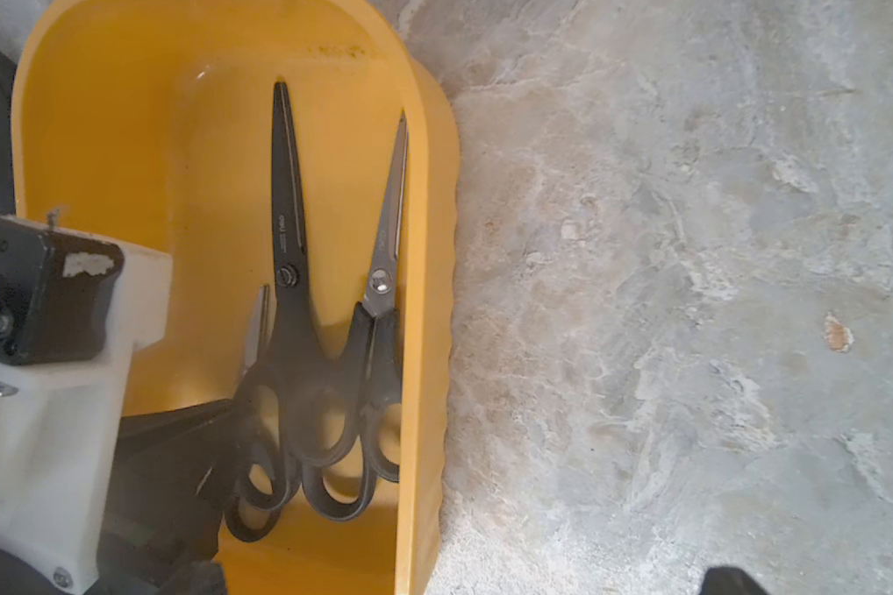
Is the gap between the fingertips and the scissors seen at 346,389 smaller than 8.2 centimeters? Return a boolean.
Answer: false
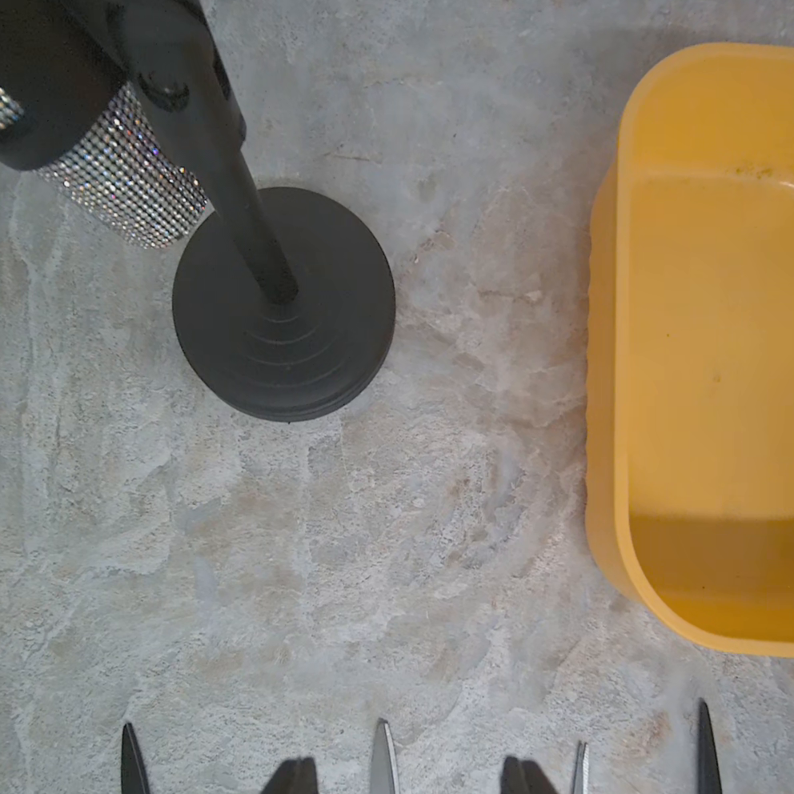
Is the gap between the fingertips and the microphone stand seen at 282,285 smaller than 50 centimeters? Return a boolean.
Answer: true
